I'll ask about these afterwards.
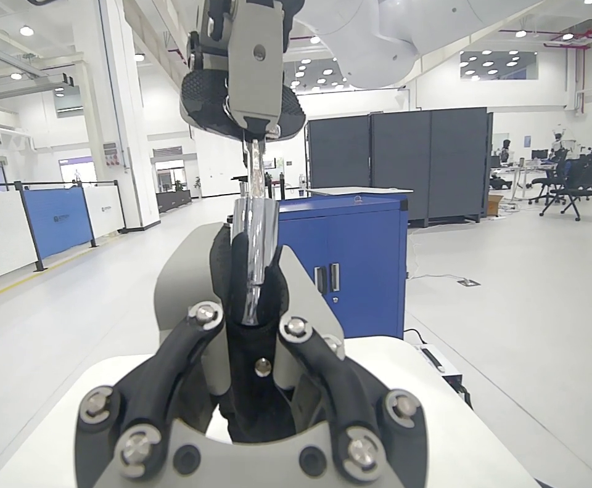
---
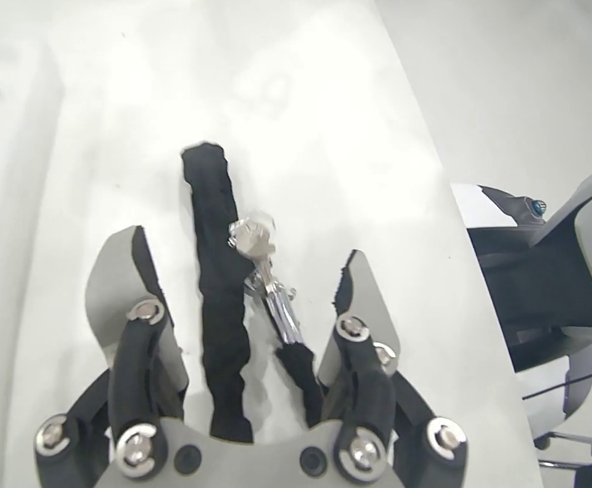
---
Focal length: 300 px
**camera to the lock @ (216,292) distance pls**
19.6 cm.

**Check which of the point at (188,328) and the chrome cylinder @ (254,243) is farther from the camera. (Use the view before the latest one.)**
The chrome cylinder @ (254,243).

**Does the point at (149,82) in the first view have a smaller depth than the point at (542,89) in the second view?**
No.

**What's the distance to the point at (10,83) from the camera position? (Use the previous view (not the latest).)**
440.0 cm.

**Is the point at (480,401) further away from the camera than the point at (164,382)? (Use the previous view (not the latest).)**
Yes.

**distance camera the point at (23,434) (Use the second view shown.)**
13.5 cm.

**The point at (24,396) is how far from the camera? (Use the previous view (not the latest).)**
121.0 cm.

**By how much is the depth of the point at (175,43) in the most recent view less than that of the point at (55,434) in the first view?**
5.3 cm.

